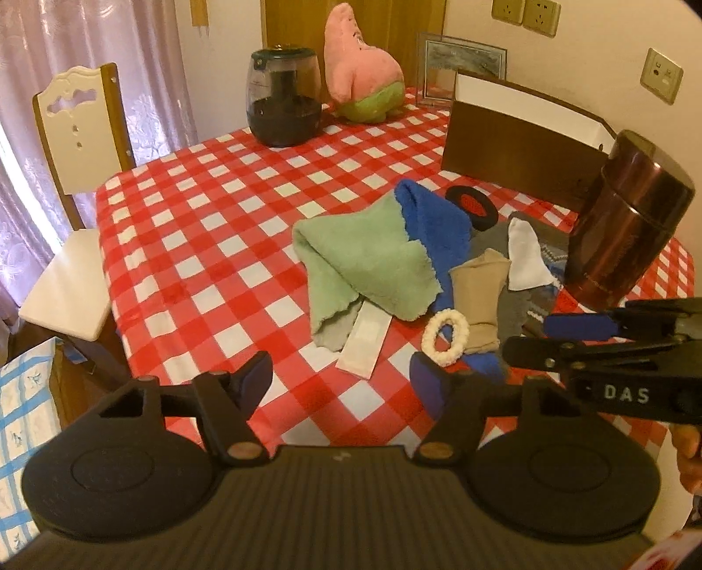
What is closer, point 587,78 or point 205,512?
point 205,512

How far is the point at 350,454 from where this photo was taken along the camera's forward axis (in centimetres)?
6.0

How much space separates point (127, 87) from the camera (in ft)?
2.951

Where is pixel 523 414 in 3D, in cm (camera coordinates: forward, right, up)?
(6.8, 4.6, -3.4)

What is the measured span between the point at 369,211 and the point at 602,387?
259 mm

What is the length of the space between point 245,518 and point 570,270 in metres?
0.388

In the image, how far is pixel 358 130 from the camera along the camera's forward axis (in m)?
0.535

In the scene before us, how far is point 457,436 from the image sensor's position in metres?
0.064

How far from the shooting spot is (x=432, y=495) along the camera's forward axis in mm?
47

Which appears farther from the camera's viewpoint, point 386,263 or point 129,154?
point 129,154

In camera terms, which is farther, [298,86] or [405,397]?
[298,86]

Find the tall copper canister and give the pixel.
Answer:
(622,237)

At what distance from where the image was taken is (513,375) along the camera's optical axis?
24.6cm

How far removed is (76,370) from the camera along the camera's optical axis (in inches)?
25.65

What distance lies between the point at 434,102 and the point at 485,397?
27.49 inches

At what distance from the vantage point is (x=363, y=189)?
426 mm

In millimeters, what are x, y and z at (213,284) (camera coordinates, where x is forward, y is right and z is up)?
(312, -128, -6)

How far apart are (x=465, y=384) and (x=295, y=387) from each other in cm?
18.2
